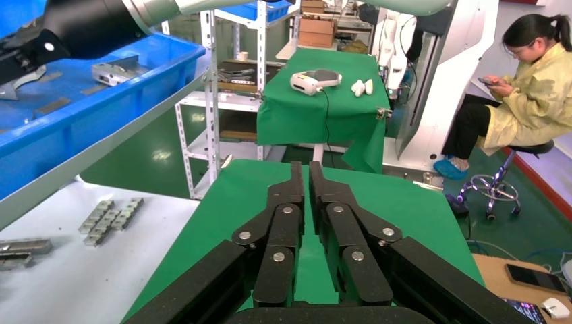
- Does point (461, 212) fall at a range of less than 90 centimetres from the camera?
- no
